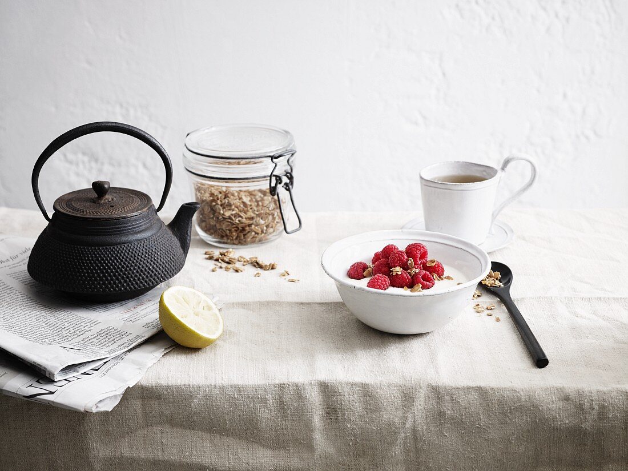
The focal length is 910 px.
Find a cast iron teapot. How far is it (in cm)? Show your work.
Pixel: (108, 233)
Opposite edges: (75, 296), (156, 141)
Size in pixels = sqrt((156 - 75)^2 + (296 - 141)^2) = 175 px
True size: about 16.4 cm
Distance from the camera = focal length * true size / size in pixels = 910 * 16.4 / 175 = 85.3 cm
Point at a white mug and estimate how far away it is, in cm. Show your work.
Pixel: (466, 196)
Opposite edges: (423, 213), (535, 171)
Size in pixels = sqrt((535 - 423)^2 + (213 - 171)^2) = 120 px
True size: about 12.8 cm
Distance from the camera = focal length * true size / size in pixels = 910 * 12.8 / 120 = 97.1 cm
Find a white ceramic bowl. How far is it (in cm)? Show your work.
Pixel: (399, 300)
Opposite edges: (330, 277), (485, 276)
Size in pixels = sqrt((485 - 330)^2 + (277 - 276)^2) = 155 px
True size: about 13.9 cm
Distance from the camera = focal length * true size / size in pixels = 910 * 13.9 / 155 = 81.6 cm
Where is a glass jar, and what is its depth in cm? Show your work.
Pixel: (241, 182)
Opposite edges: (232, 124), (251, 245)
Size in pixels = sqrt((251 - 232)^2 + (245 - 124)^2) = 122 px
True size: about 13.6 cm
Distance from the camera = focal length * true size / size in pixels = 910 * 13.6 / 122 = 101.4 cm
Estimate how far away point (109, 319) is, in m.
0.844
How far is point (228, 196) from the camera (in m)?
1.004
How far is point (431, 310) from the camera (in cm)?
79.1
